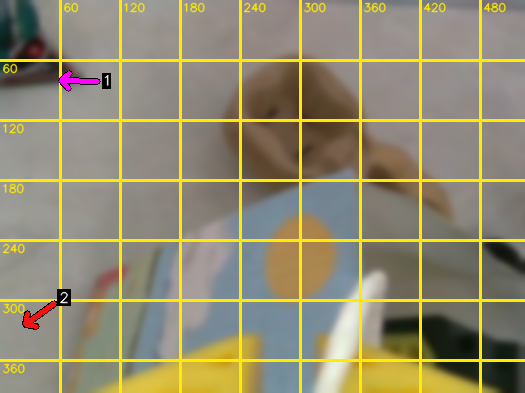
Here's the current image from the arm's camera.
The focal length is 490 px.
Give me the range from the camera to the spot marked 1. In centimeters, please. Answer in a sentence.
From the look of it, the spot marked 1 is 43.1 centimeters from the camera.

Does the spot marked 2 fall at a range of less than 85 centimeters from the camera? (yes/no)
Yes.

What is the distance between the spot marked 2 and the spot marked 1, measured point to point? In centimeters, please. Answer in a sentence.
The distance separating the spot marked 2 and the spot marked 1 is roughly 20.7 centimeters.

